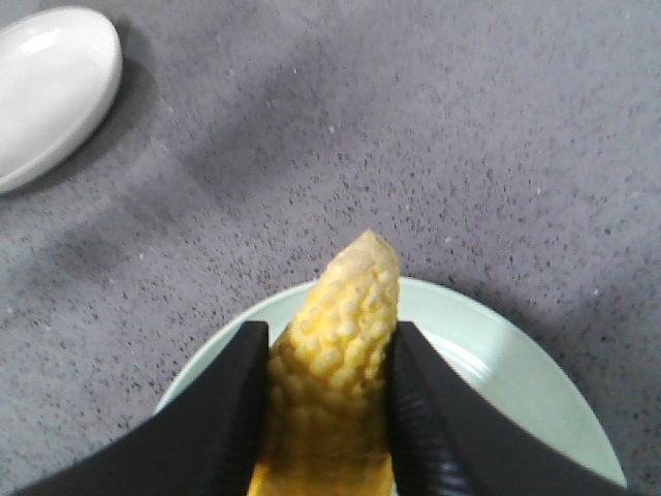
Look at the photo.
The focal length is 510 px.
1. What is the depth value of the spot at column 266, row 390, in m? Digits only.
0.085
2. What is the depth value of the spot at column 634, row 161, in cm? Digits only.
26.8
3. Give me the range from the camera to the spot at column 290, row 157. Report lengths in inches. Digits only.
13.0
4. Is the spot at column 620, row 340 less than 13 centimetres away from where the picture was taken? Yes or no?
No.
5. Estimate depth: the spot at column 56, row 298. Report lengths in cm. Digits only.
32.3
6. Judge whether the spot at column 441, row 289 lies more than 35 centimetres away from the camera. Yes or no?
No.
